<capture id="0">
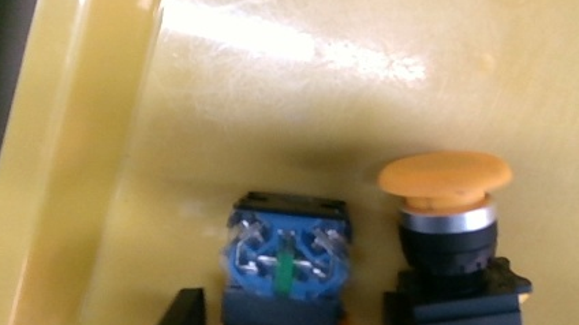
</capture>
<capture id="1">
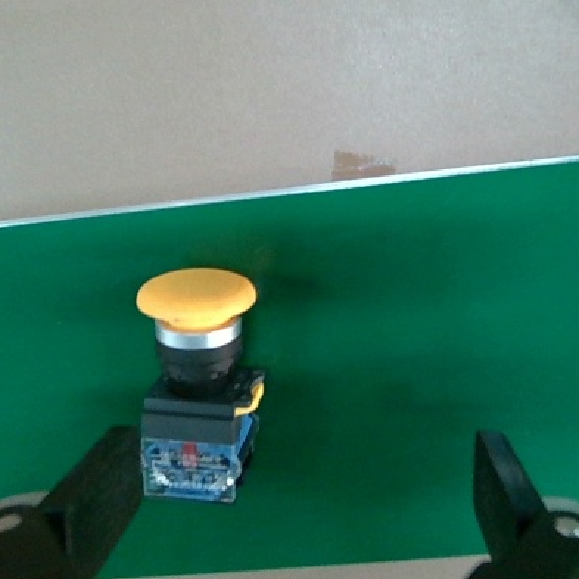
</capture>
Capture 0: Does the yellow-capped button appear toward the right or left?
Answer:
right
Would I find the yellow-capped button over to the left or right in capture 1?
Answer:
left
